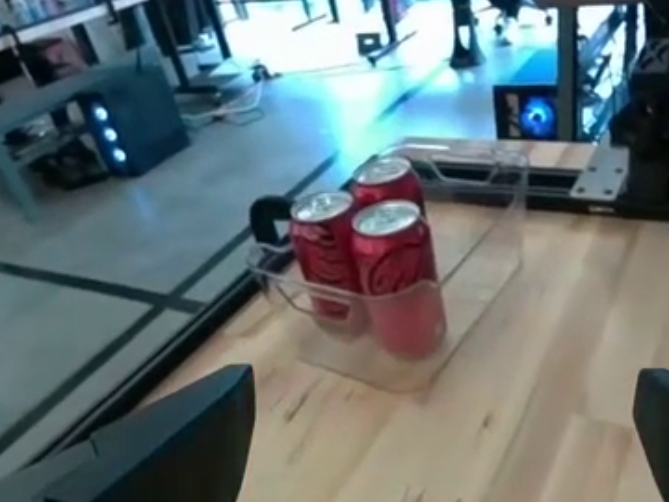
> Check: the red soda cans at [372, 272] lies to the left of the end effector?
yes
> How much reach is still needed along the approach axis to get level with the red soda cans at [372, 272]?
36 centimeters
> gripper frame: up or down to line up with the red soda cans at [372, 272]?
down
